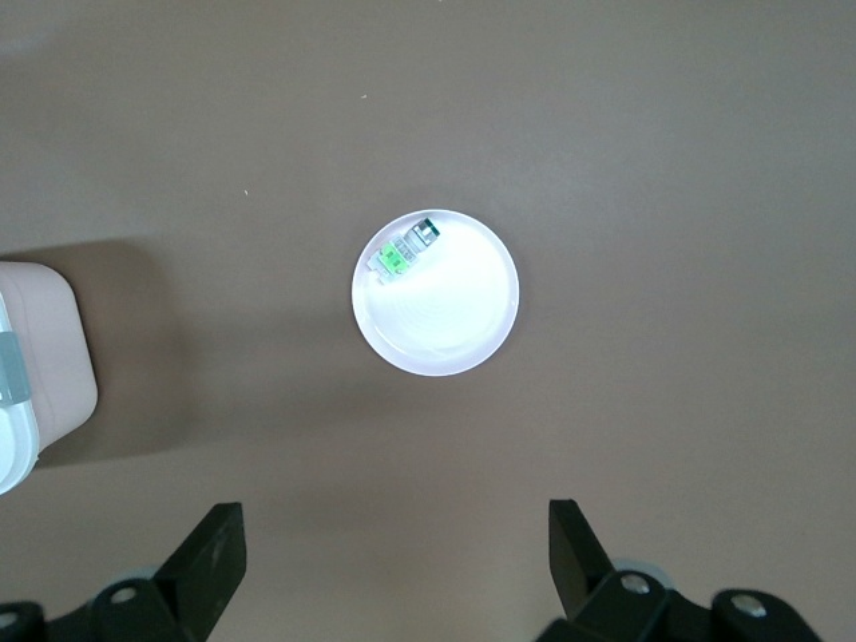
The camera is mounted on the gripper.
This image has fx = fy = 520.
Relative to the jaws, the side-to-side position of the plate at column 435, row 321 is two centimetres to the right.
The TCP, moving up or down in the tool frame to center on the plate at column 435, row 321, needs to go one centimetre up.
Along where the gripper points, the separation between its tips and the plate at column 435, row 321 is forty-three centimetres.
